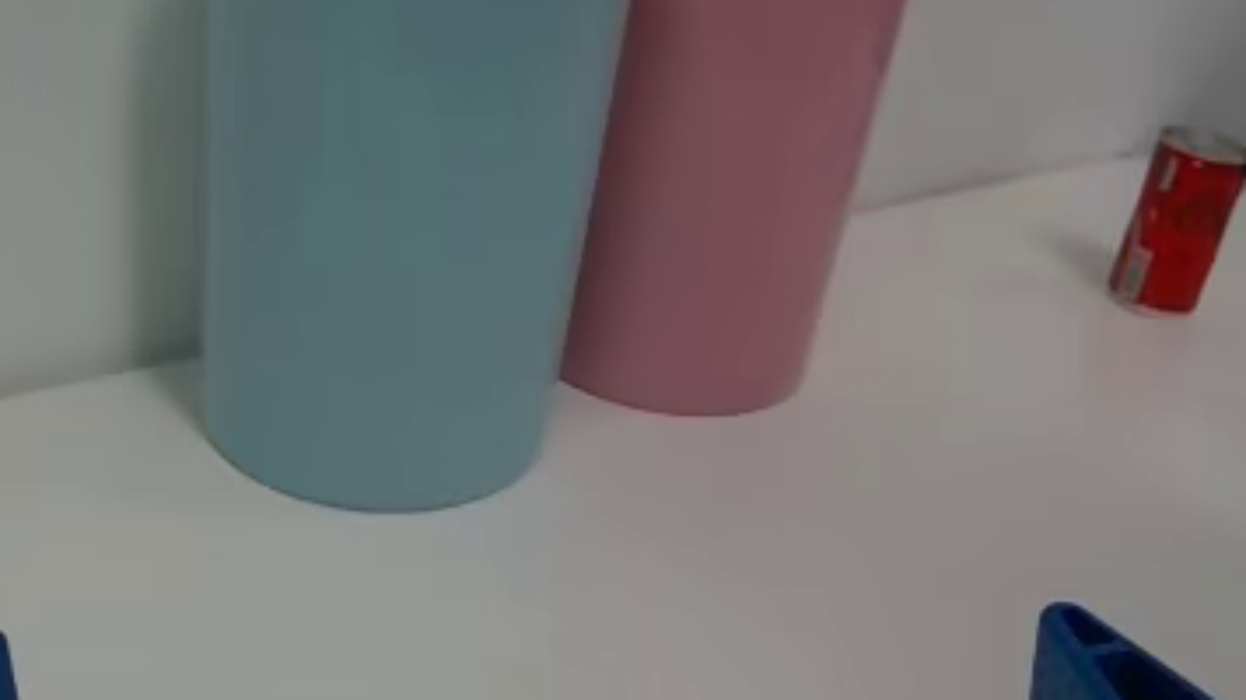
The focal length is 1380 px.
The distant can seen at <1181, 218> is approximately 53 millimetres in width.
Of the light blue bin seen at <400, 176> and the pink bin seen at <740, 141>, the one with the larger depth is the pink bin.
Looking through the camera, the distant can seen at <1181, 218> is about 792 millimetres away.
